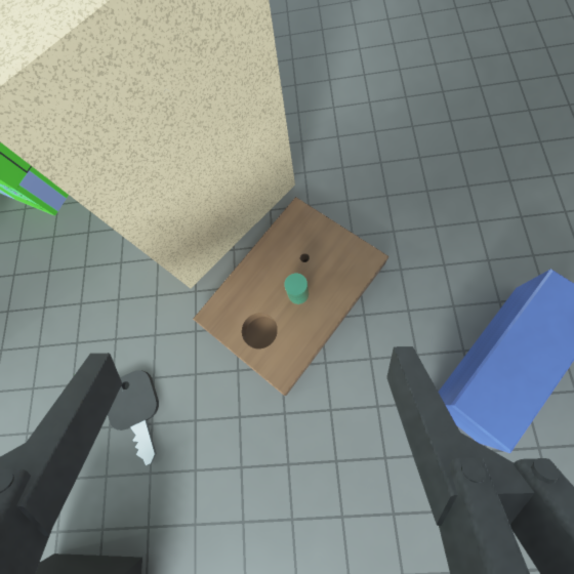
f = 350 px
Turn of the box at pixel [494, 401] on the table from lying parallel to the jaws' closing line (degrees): 48
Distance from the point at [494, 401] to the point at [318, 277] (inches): 3.4
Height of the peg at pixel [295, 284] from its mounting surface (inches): 0.6
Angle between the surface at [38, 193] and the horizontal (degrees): 90
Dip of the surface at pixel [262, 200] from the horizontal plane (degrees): 90
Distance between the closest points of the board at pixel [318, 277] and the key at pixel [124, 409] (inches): 1.4
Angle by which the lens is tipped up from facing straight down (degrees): 18
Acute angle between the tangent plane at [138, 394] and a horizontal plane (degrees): 0
